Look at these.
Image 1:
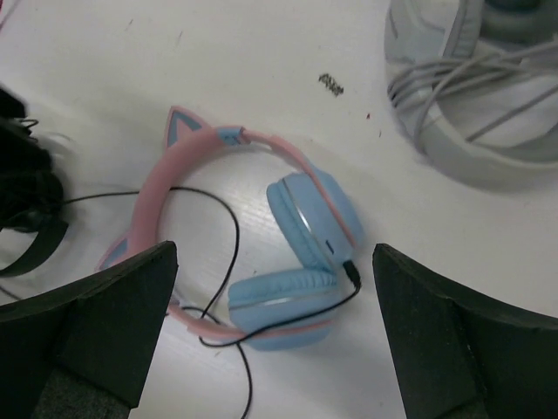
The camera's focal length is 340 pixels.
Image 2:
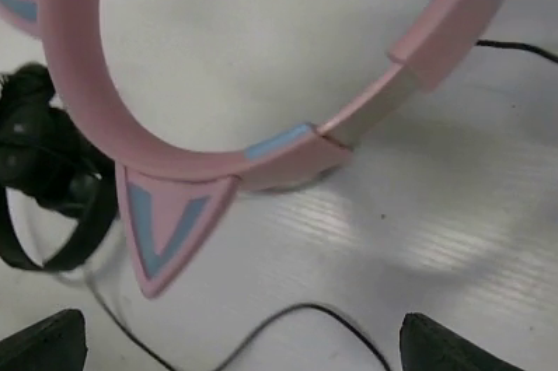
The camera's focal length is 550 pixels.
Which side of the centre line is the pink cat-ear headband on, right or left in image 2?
left
